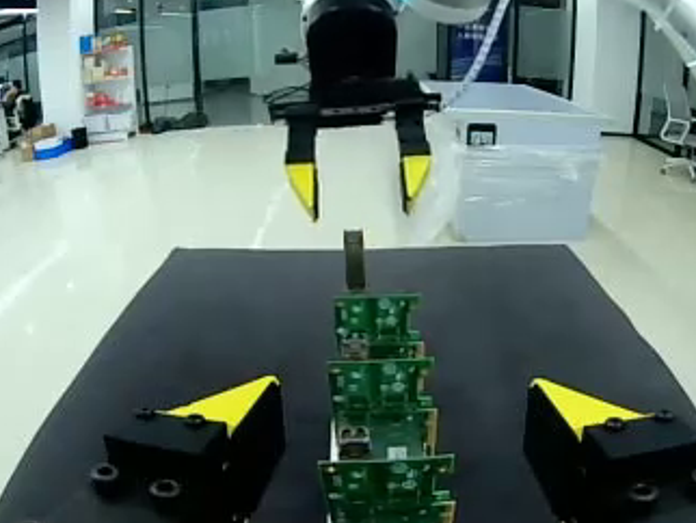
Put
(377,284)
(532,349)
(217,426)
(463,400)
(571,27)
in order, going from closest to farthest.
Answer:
(217,426)
(463,400)
(532,349)
(377,284)
(571,27)

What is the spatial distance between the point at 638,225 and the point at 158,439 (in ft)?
11.37

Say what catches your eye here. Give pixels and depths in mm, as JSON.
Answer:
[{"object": "cards", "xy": [381, 387], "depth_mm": 280}]

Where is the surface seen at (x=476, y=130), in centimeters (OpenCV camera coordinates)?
(67.1, -68.9, 226.2)

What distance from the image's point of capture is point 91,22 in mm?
5012

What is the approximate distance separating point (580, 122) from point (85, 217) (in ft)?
11.76

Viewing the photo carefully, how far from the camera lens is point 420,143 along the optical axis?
34.1cm

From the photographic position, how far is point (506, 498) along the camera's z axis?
32.4cm

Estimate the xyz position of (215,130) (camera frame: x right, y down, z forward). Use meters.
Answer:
(-1.818, -1.695, 5.744)

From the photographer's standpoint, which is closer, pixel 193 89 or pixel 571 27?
pixel 571 27

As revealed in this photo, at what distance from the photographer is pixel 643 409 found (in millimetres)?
383

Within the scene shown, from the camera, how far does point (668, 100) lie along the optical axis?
3.85 metres

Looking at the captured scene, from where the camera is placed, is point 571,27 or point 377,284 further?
point 571,27

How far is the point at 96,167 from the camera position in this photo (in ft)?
14.72

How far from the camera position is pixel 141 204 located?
11.118 feet

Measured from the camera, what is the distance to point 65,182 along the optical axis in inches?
160.94

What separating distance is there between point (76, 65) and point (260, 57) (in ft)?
8.53

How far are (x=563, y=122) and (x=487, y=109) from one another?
0.44 metres
